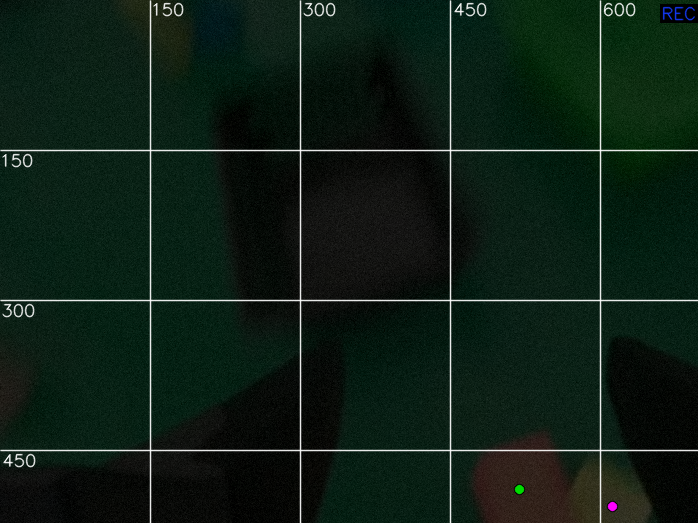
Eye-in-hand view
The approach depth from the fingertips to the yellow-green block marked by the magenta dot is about 6 centimetres.
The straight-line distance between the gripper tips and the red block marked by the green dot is 11 centimetres.
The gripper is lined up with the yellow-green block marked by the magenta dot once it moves 6 centimetres right and 10 centimetres down.
